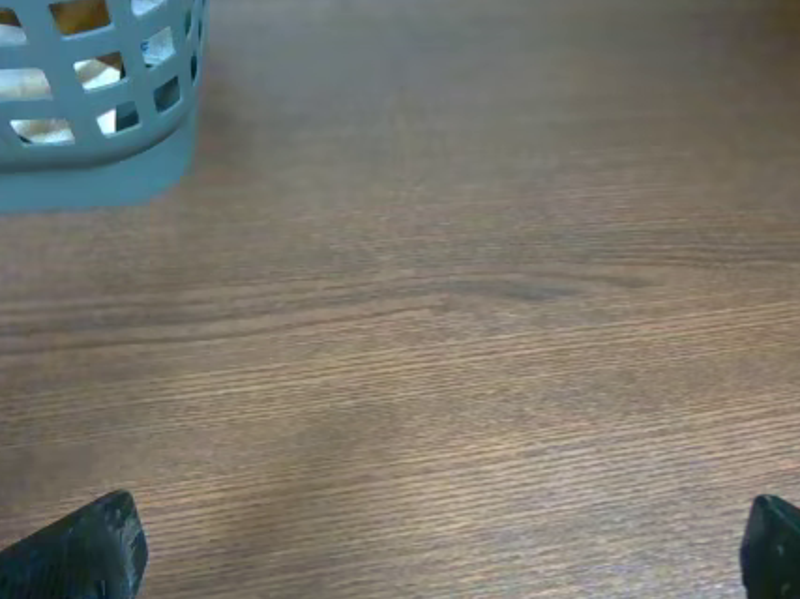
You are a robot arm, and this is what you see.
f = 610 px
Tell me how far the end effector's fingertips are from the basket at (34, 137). 25.4 cm
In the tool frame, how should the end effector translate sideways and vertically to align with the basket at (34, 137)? 17.2 cm to the left, 2.9 cm up
